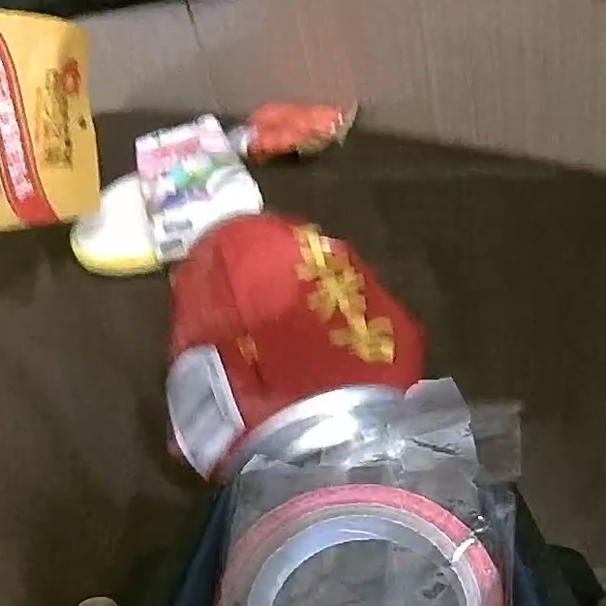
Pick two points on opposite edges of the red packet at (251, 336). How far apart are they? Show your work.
Actual size ≈ 7.6 cm
Edges: (169, 375), (377, 278)
Size in pixels = √((377 - 169)² + (375 - 278)²) = 230 px
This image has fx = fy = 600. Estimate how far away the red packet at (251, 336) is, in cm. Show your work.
Distance from the camera = focal length · actual size / size in pixels = 600 · 7.6 / 230 = 19.8 cm
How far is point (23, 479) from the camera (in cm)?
21.7
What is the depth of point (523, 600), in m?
0.086
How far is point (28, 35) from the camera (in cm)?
20.9
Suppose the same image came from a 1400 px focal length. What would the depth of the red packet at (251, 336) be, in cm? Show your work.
Distance from the camera = focal length · actual size / size in pixels = 1400 · 7.6 / 230 = 46.3 cm
